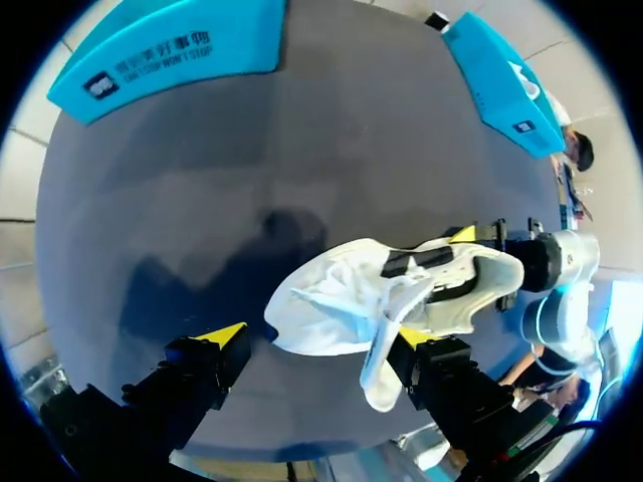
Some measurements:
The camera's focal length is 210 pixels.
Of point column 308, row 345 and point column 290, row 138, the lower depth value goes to point column 308, row 345.
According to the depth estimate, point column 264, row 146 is 21.7 cm from the camera.
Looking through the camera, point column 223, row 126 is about 20.5 cm away.
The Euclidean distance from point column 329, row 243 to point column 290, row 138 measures 13.1 cm.
